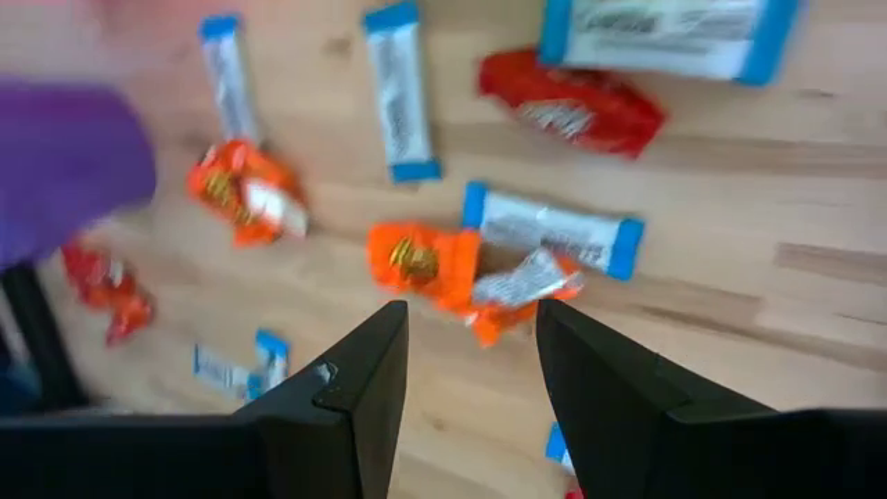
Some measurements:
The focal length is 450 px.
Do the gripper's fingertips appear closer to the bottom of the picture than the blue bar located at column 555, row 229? yes
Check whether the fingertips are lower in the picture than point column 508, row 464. no
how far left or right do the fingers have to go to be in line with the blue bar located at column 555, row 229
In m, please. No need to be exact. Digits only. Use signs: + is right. 0.05
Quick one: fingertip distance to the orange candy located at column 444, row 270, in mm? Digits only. 151
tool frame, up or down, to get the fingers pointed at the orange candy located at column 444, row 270 down
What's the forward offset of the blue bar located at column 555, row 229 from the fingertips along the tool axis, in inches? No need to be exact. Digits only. 5
